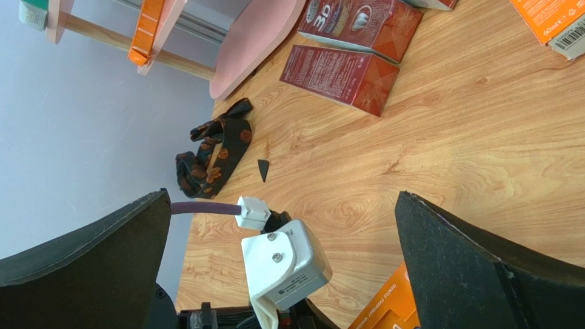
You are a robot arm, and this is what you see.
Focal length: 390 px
Q: How far does the camera sit from the spot at pixel column 17, row 91? Round it.
A: 0.78 meters.
Q: Along the viewing direction, how far away is the spot at pixel column 71, row 145? Round it.
A: Approximately 0.82 meters.
Q: please estimate depth for the spot at pixel column 326, row 237
Round it.
A: Roughly 0.44 meters.
Q: In this image, which is closer: the spot at pixel column 342, row 210 or the spot at pixel column 264, row 21?
A: It's the spot at pixel column 342, row 210.
Q: how far away is the spot at pixel column 139, row 255 from the camera in this shot
Round it.
A: Looks like 0.12 meters.
Q: What's the distance to the spot at pixel column 126, row 294 from the camera position? Round it.
A: Roughly 0.11 meters.
Q: how far away is the spot at pixel column 139, row 255 from the spot at pixel column 71, row 145
Round it.
A: Around 0.82 meters.
